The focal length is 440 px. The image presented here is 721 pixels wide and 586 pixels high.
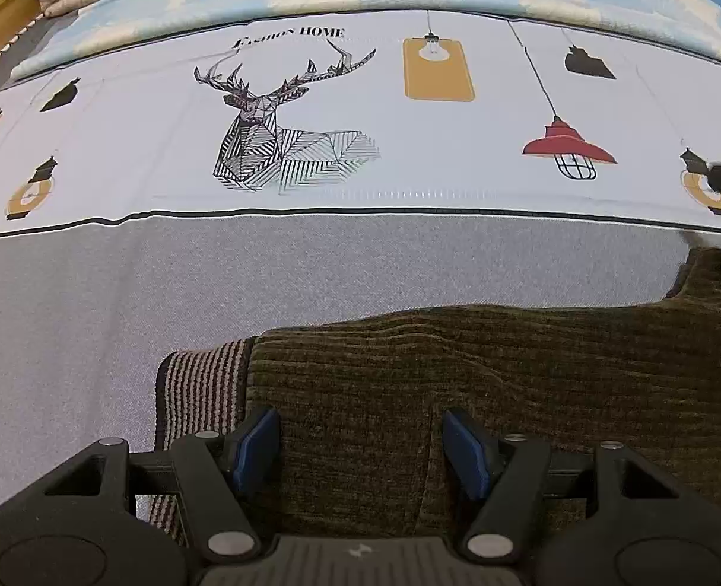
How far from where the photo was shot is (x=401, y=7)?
451 mm

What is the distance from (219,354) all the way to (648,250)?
27.2 cm

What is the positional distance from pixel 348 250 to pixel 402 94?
170 millimetres

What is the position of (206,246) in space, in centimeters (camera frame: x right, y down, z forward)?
(-10.1, -3.1, 27.6)

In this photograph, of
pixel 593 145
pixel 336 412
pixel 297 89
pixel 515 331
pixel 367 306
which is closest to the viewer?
pixel 336 412

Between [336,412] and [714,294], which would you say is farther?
[714,294]

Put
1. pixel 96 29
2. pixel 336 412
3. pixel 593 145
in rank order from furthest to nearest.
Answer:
pixel 96 29 → pixel 593 145 → pixel 336 412

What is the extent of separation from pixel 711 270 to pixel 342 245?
0.759ft

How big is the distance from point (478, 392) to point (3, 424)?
0.298m

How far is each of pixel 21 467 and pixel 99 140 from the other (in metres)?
0.304

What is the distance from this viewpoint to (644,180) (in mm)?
288

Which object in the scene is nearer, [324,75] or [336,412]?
[336,412]

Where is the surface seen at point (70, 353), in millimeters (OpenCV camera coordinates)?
(-189, 38, 241)

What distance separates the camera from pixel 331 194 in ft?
0.956

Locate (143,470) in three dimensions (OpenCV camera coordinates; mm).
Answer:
(-47, 38, 82)

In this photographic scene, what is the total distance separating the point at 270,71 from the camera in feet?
1.254

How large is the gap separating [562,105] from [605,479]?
357 millimetres

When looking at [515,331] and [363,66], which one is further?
[363,66]

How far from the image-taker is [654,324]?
186mm

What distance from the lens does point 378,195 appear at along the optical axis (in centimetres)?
28.9

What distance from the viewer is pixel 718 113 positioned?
34.0 centimetres

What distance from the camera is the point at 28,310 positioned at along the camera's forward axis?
262 millimetres

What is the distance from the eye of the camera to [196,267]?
0.268 metres
